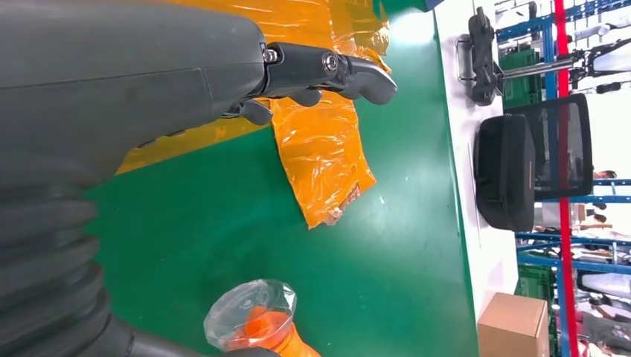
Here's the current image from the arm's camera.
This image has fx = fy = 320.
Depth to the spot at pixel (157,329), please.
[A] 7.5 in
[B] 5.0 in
A
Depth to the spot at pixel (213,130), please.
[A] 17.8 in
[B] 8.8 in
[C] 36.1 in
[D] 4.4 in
B
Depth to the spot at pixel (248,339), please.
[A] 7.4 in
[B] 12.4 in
A
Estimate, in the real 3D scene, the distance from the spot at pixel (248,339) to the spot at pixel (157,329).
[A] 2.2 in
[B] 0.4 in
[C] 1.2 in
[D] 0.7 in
A
